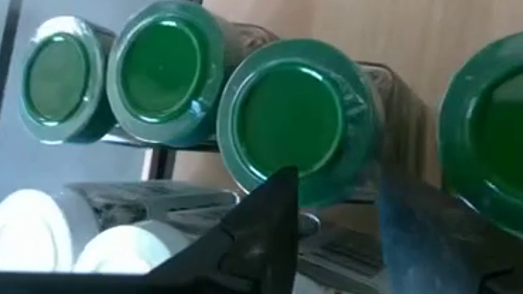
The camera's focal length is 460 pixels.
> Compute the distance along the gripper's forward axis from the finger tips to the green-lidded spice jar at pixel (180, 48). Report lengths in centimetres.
For the fingertips to be even with the green-lidded spice jar at pixel (180, 48), the arm must advance 3.5 cm.
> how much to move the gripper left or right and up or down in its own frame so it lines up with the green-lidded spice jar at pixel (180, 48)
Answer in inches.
To center the green-lidded spice jar at pixel (180, 48) on the tool axis, the gripper moves 1.7 in left and 1.0 in up.
